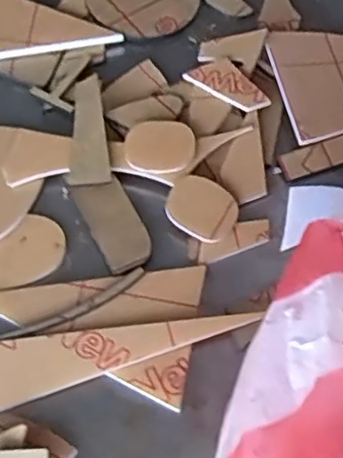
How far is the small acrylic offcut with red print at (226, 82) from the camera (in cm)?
35.2
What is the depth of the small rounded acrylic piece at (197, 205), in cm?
32.3
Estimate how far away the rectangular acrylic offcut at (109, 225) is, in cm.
32.0
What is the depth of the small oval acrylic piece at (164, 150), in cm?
33.2
